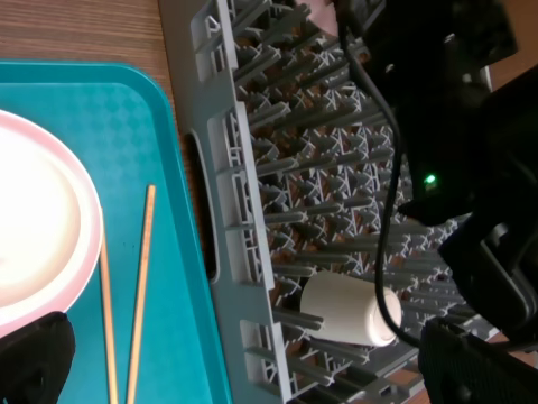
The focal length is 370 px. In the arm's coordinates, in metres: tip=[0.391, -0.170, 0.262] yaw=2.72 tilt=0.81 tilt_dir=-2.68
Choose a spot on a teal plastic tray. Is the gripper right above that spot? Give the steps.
Teal plastic tray: at (95, 102)
Where the gripper would land: (79, 275)
Gap right in the picture ≈ 0.006 m
Gap up in the picture ≈ 0.158 m
Picture right, in the arm's axes = (cos(yaw), sin(yaw)) = (cos(2.72), sin(2.72)) = (-0.912, 0.409)
Picture up, in the arm's axes = (-sin(yaw), cos(yaw)) = (-0.409, -0.912)
Move = gap right × picture right + gap up × picture up = 0.006 × (-0.912, 0.409) + 0.158 × (-0.409, -0.912) = (-0.070, -0.142) m
New position = tip + move = (0.391, -0.170) + (-0.070, -0.142) = (0.321, -0.312) m
Distance to move = √((-0.070)² + (-0.142)²) = 0.158 m
Lined up (within 0.02 m)? 0.158 ≥ 0.02, so no
